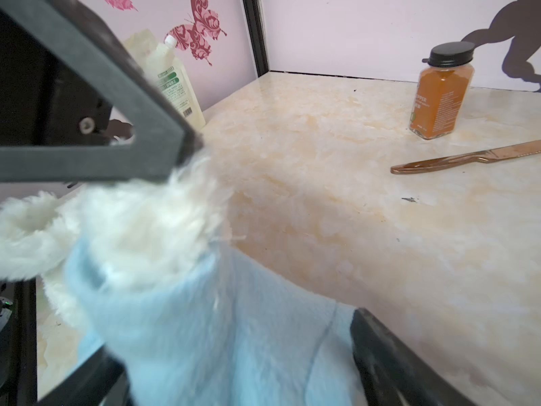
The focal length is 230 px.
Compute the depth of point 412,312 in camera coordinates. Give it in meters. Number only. 0.208
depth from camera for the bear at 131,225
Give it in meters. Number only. 0.058
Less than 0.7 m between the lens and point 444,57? Yes.
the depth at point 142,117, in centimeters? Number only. 5.9
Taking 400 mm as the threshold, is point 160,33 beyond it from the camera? Yes.
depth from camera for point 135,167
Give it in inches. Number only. 2.4
